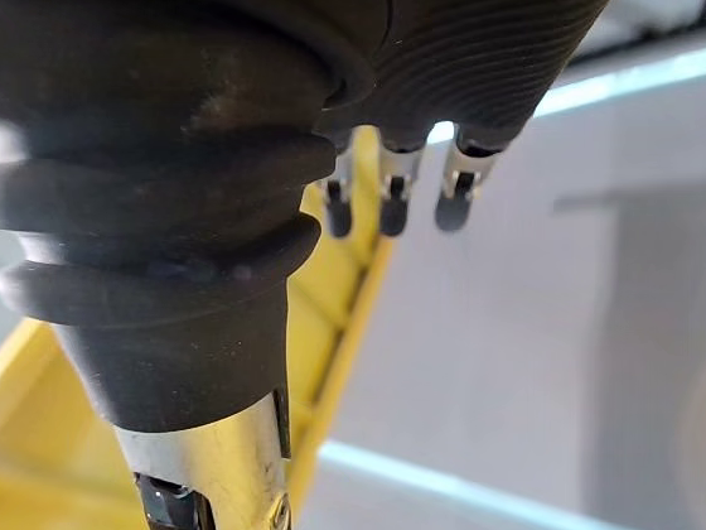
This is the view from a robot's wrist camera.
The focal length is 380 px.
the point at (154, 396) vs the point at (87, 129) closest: The point at (87, 129).
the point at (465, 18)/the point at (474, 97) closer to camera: The point at (465, 18).
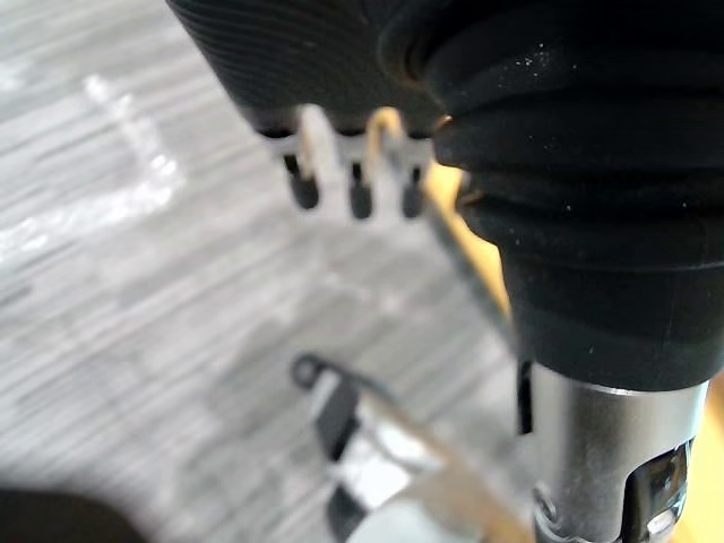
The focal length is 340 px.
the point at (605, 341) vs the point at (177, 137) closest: The point at (605, 341).
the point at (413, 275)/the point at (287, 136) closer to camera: The point at (287, 136).
